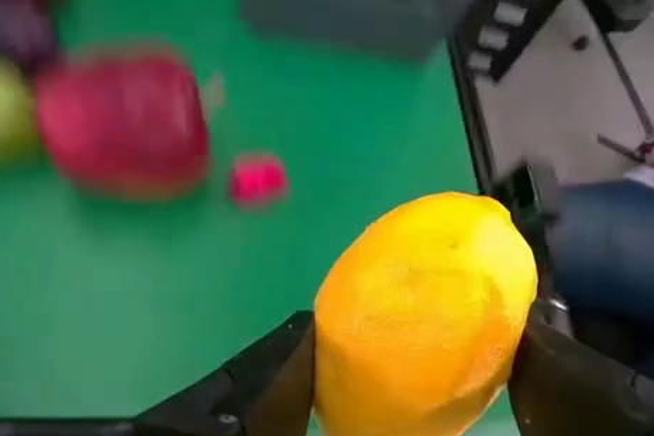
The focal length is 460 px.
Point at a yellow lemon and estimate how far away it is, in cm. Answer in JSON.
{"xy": [429, 291], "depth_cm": 9.3}
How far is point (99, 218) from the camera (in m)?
0.262
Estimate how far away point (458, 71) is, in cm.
44.1
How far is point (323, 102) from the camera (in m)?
0.363
